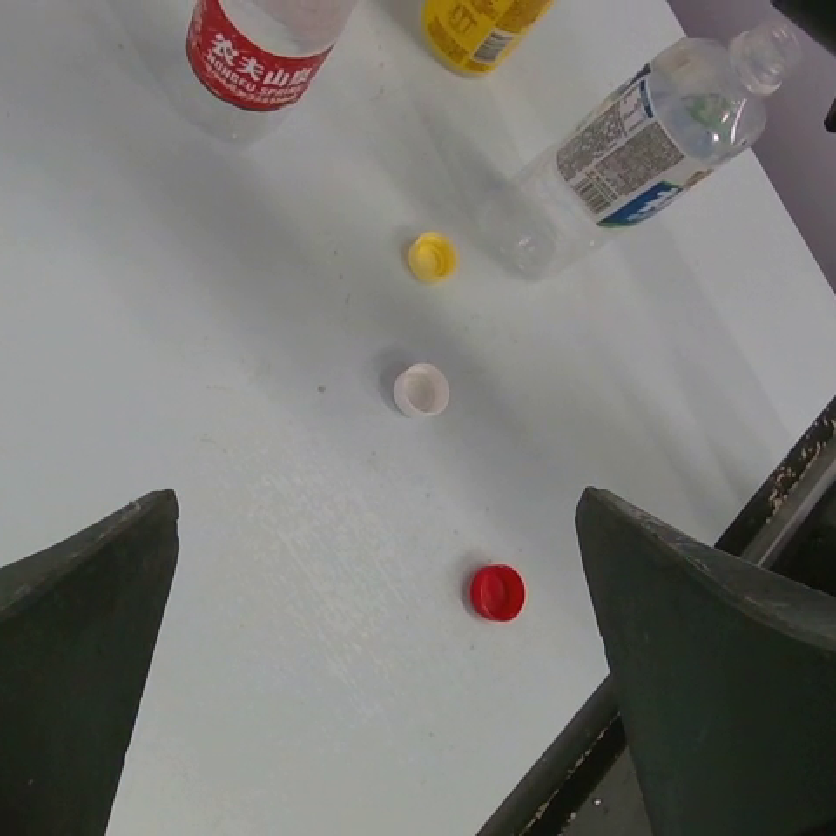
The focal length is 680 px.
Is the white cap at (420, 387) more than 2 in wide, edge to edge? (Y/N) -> N.
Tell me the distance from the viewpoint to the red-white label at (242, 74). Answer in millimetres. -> 330 mm.
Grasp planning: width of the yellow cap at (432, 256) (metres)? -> 0.03 m.
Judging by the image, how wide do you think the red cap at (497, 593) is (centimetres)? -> 3 cm.
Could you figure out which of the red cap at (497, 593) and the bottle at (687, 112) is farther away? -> The red cap.
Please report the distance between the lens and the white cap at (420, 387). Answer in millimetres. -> 405 mm.
